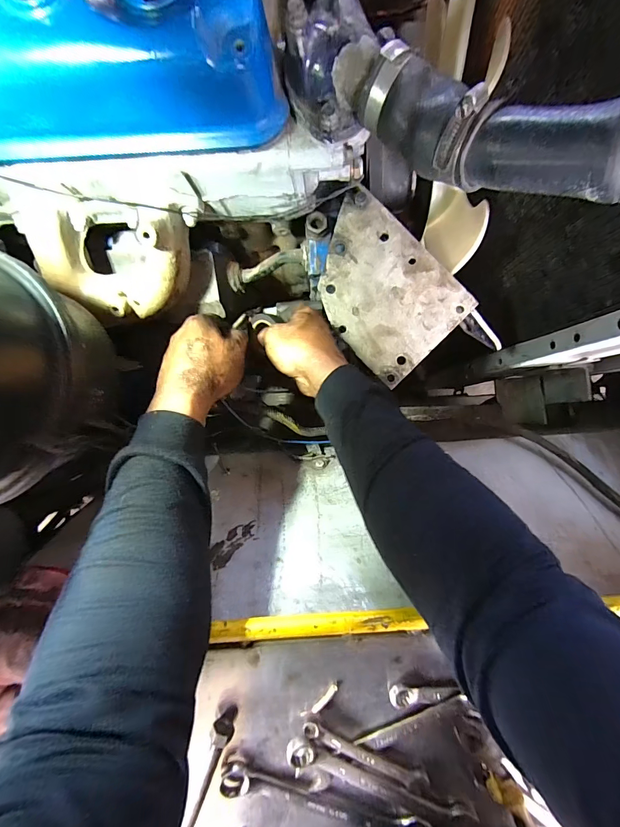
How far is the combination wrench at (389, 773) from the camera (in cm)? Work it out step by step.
Edges: (302, 725), (477, 820)
Real size across the view ≈ 16.3 cm
Apparent size = √((477 - 302)² + (820 - 725)²) = 199 px
Focal length ≈ 360 px
Distance = focal length · real size / apparent size = 360 · 16.3 / 199 = 29.5 cm
